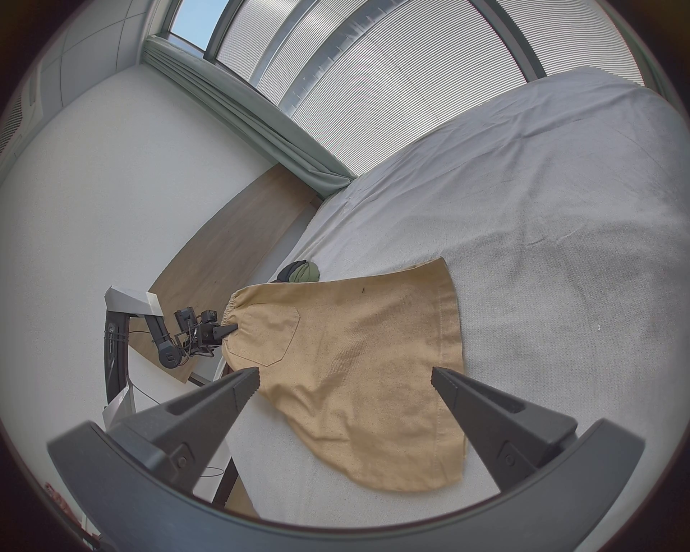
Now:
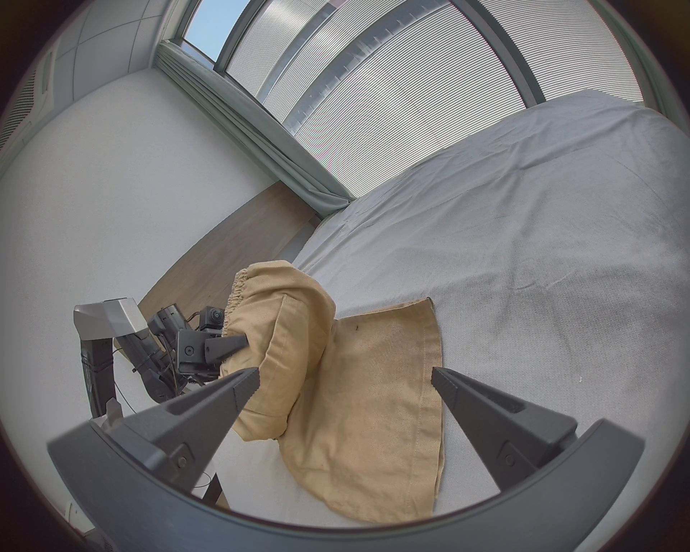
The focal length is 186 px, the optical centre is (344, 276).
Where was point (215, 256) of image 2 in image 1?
[218, 242]
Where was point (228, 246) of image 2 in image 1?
[230, 231]
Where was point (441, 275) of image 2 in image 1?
[451, 237]
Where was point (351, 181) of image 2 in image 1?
[352, 160]
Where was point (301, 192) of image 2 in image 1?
[301, 173]
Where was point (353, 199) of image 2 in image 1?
[354, 178]
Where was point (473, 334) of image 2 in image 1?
[489, 288]
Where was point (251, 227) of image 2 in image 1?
[252, 211]
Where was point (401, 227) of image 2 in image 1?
[406, 197]
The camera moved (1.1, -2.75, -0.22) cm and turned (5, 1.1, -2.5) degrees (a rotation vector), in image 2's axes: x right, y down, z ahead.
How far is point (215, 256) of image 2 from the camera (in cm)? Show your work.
Same point in image 1: (218, 242)
Lens distortion: too large to triangulate
Depth ~ 89.9 cm
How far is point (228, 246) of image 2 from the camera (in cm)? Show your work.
Same point in image 1: (230, 231)
Lens distortion: too large to triangulate
Depth ~ 95.9 cm
